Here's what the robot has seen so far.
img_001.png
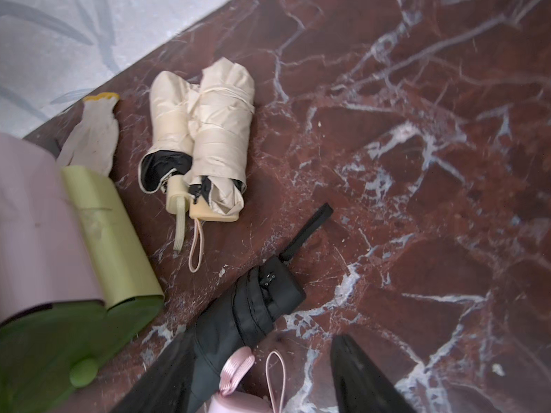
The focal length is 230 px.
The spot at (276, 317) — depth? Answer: Its depth is about 20.7 centimetres.
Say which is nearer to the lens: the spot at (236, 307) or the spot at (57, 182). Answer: That would be the spot at (236, 307).
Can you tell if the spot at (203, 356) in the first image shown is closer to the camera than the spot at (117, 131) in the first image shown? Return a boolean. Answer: true
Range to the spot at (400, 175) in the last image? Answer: Close to 24.0 centimetres.
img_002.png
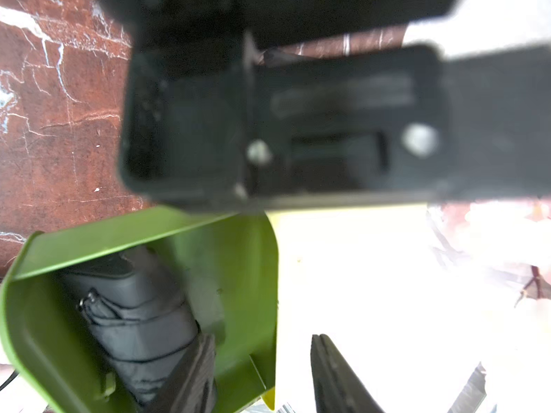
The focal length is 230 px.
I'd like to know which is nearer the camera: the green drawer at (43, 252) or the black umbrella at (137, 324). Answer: It's the green drawer.
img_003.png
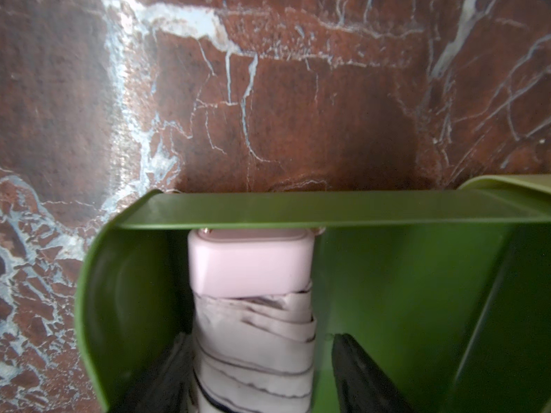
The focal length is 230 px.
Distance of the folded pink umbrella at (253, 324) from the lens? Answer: It's about 9.4 centimetres away.
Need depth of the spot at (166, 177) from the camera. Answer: 11.3 centimetres, roughly.
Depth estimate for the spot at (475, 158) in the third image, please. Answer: Maybe 13.3 centimetres.
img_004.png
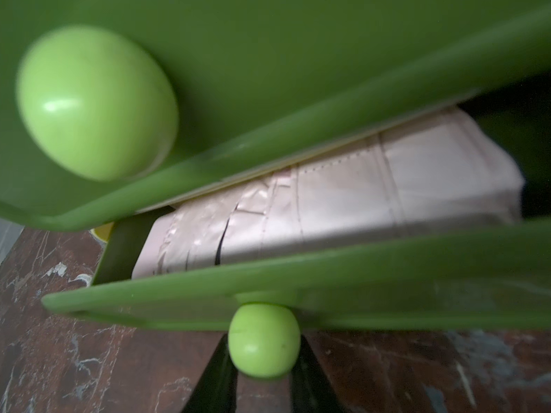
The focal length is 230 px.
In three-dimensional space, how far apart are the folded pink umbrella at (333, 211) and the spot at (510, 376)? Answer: That's roughly 8.2 centimetres.
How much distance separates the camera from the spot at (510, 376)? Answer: Estimated at 8.2 centimetres.
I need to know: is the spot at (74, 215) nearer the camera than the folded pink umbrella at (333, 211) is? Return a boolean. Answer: false
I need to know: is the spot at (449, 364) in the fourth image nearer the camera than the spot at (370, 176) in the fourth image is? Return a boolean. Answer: false
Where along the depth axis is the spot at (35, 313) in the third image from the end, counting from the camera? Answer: Estimated at 9.1 centimetres.
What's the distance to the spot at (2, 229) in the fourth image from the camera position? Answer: Depth: 40.3 centimetres.
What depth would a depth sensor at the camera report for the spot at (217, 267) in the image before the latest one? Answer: I'd say 8.8 centimetres.
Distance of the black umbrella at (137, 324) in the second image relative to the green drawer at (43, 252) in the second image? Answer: Roughly 5.4 centimetres in a straight line.
